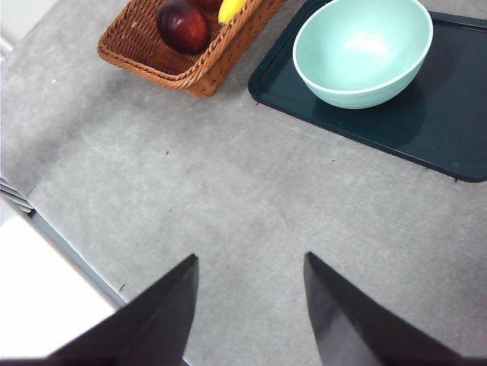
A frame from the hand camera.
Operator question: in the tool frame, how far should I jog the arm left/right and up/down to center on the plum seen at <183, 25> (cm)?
8.0 to the left; 9.7 up
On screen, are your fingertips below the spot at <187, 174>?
yes
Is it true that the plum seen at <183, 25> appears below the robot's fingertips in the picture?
no
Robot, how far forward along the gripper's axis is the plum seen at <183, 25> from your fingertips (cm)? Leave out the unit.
35.1
